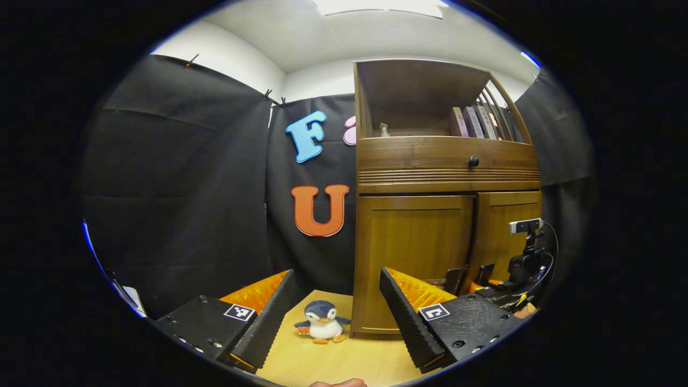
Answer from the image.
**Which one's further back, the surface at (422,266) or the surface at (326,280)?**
The surface at (326,280)

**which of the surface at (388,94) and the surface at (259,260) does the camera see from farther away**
The surface at (259,260)

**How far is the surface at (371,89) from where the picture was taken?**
About 59.7 centimetres

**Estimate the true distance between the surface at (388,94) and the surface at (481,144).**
About 50.3 centimetres

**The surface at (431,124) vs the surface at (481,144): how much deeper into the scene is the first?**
About 38.1 centimetres

